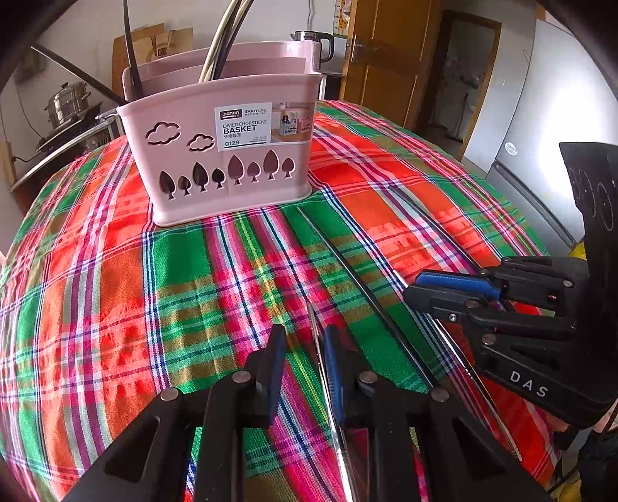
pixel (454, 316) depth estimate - 4 inches.
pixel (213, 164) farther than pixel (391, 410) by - 4 inches.
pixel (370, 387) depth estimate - 3 inches.
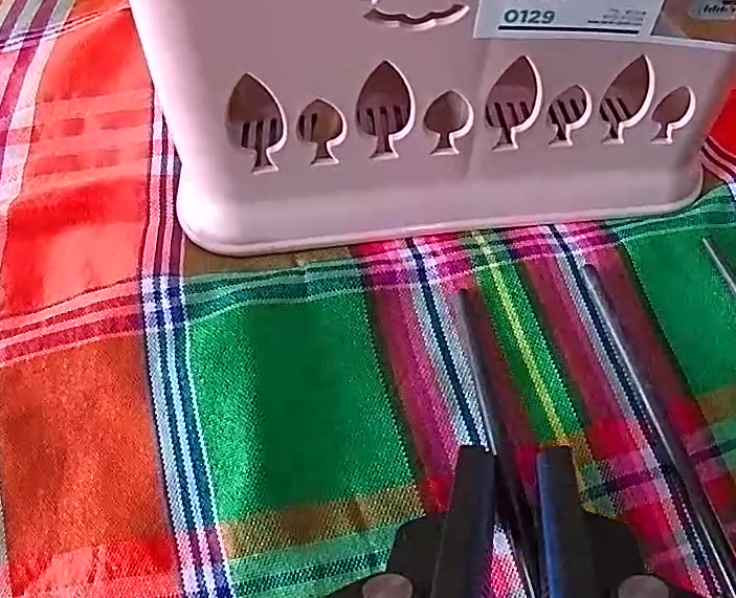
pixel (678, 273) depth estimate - 6 inches.
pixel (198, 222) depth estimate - 6 inches.
